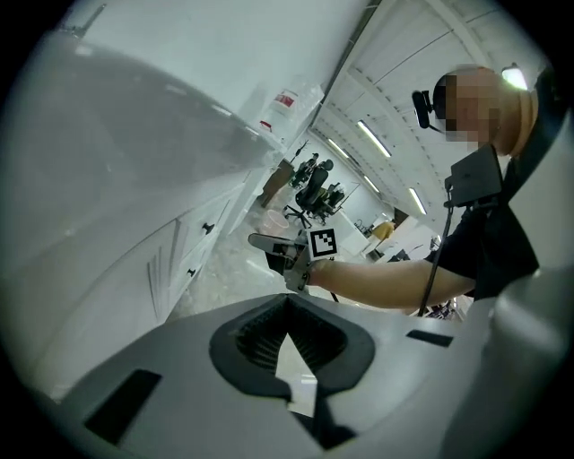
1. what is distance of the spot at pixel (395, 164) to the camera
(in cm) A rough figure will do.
337cm.
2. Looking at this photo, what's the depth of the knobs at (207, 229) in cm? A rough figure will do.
33cm.
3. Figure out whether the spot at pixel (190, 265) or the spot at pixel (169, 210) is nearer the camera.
The spot at pixel (169, 210).
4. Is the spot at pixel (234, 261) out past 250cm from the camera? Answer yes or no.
No.
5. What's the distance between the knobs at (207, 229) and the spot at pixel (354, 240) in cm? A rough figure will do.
393cm.
